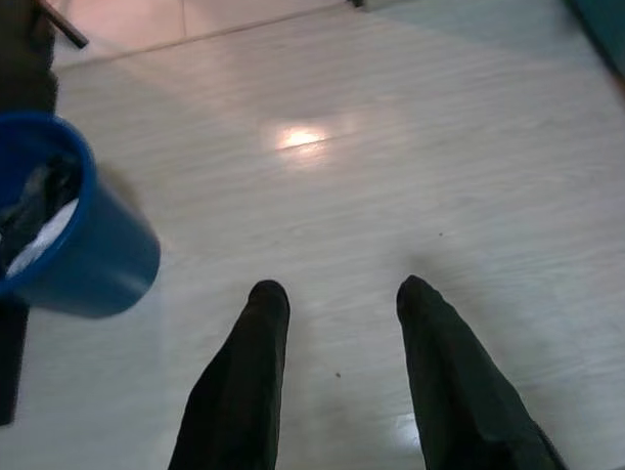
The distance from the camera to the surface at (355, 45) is 928mm.
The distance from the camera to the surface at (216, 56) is 953mm.
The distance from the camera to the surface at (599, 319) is 649mm.
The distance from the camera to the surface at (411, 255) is 732mm.
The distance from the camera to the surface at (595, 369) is 621mm.
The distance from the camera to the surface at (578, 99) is 830mm.
